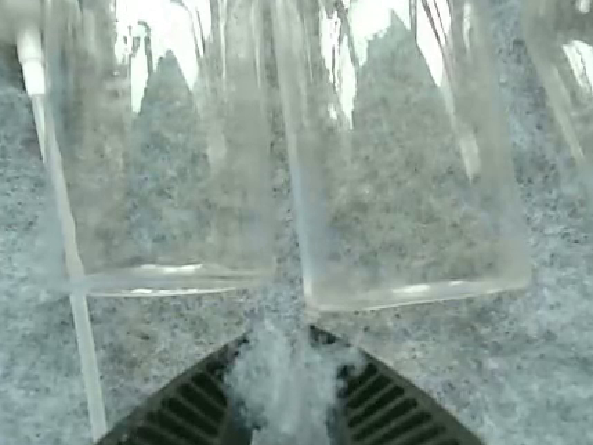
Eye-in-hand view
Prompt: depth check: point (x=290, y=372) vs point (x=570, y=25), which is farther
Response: Point (x=570, y=25).

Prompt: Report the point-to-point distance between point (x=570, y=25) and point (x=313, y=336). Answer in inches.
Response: Roughly 3.6 inches.

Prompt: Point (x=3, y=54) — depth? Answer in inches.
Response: Roughly 5.8 inches.

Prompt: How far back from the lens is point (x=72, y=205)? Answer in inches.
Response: Roughly 5.6 inches.

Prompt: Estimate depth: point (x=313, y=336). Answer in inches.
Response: Roughly 5.1 inches.

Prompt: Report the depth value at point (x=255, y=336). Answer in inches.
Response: Roughly 5.1 inches.

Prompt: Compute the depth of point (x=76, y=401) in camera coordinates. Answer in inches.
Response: Roughly 5.3 inches.

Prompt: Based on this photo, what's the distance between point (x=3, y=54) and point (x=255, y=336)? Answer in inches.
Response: Roughly 3.5 inches.

